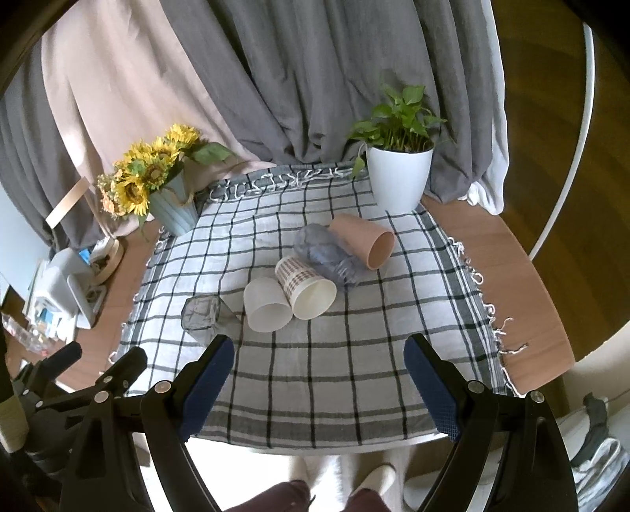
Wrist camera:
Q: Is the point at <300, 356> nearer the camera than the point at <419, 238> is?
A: yes
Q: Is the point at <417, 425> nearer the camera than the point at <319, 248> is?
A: yes
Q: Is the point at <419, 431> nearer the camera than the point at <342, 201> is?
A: yes
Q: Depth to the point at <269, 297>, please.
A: 33.1 centimetres
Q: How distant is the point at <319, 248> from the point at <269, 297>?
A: 11.1 centimetres
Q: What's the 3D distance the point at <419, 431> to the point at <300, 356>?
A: 19.9 centimetres
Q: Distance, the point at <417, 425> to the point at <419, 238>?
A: 33.4 centimetres
